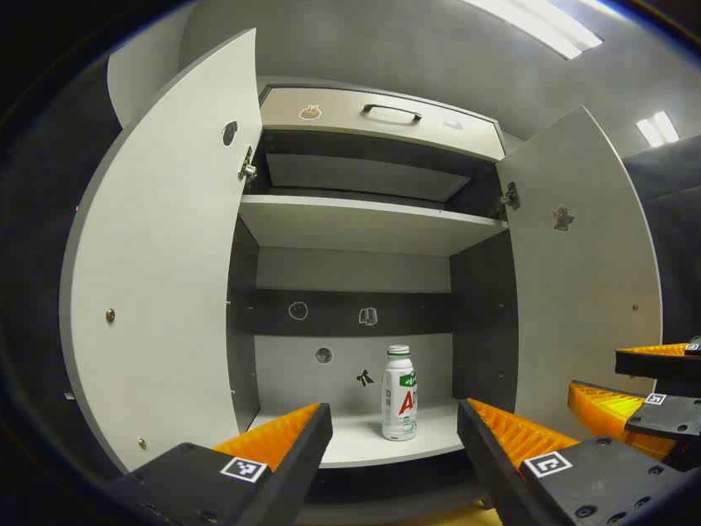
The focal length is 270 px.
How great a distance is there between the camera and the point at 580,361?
0.789ft

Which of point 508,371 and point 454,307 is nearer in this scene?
point 508,371

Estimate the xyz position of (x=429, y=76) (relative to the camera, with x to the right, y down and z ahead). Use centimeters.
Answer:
(37.3, -118.4, 109.3)

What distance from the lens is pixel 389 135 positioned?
450mm

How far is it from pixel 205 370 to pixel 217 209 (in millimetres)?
211

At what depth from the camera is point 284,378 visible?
56.2 centimetres

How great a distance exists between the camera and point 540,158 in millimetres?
345

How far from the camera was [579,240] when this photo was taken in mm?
272

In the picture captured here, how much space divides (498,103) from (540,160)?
4.369 feet

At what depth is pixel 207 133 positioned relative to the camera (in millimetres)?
218

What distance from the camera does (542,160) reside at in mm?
339

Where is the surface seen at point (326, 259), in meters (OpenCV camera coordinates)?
(-0.059, -0.009, 0.645)

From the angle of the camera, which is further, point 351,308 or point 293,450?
point 351,308

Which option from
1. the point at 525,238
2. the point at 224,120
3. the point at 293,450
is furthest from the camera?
the point at 525,238

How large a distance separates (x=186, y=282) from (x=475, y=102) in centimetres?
173.4

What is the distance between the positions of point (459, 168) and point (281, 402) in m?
0.74

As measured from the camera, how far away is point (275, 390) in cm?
55.0

